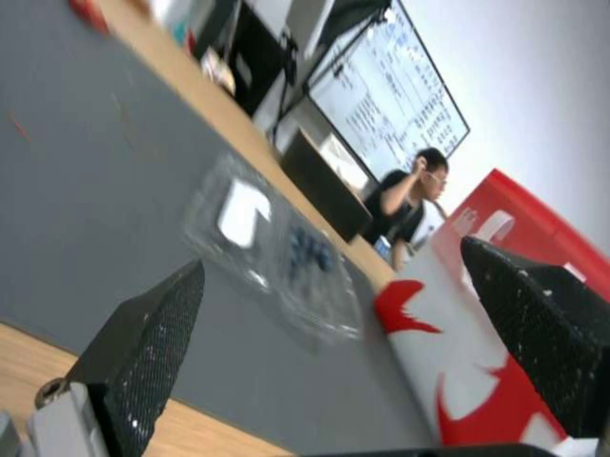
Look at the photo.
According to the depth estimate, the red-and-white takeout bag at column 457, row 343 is 46.5 centimeters from the camera.
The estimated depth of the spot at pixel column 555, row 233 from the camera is 40.9 centimeters.
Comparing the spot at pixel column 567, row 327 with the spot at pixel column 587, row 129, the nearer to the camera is the spot at pixel column 567, row 327.
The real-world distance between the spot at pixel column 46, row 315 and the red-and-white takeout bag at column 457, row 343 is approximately 48.6 centimeters.
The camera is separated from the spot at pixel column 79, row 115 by 27.8 centimeters.
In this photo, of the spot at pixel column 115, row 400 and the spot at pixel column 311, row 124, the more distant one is the spot at pixel column 311, row 124.
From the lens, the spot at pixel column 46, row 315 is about 16.4 centimeters away.
